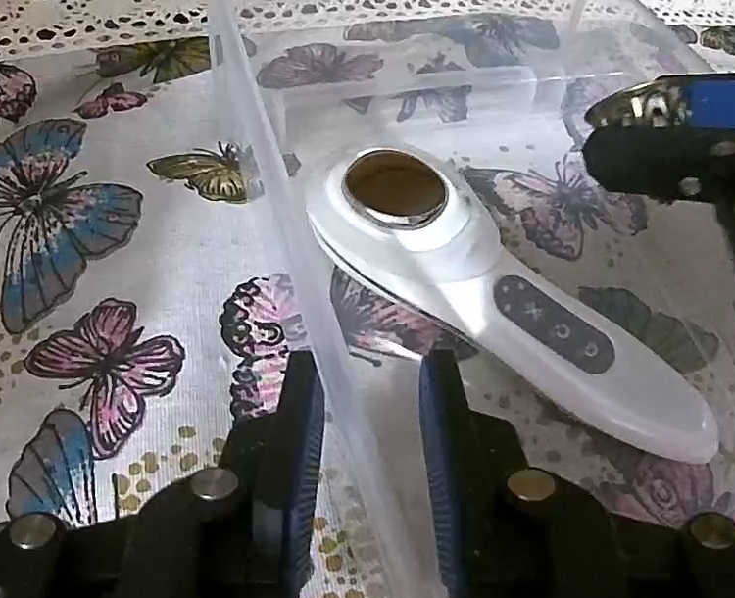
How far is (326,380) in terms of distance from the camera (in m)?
0.11

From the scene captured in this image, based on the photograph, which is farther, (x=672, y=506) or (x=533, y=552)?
(x=672, y=506)

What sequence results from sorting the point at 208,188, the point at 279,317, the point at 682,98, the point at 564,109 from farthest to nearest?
the point at 564,109
the point at 208,188
the point at 279,317
the point at 682,98

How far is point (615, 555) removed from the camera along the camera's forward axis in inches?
2.63

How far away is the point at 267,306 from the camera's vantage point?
189 millimetres

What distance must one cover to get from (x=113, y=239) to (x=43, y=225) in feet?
0.10

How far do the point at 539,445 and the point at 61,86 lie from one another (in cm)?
23.6

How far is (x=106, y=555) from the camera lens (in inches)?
2.88

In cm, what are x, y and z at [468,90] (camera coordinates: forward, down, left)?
(26.0, -9.4, -4.6)

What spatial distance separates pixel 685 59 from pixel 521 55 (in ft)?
0.28

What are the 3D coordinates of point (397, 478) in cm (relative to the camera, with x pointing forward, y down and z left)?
(16.4, 5.1, -0.8)

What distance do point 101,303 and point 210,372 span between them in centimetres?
4.5

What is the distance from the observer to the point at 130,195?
0.21 m

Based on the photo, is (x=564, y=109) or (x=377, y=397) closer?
(x=377, y=397)

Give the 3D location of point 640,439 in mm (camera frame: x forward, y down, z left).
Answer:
(163, 44, -80)

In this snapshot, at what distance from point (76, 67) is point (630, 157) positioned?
0.23 meters

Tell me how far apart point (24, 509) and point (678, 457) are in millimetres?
189

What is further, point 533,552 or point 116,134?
point 116,134

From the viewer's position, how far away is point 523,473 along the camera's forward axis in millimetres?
83

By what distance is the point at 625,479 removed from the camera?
0.546ft

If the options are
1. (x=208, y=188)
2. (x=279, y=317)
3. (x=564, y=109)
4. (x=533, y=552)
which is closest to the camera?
(x=533, y=552)

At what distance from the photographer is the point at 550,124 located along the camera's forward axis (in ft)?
0.85

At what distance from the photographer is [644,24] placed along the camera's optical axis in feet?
0.65
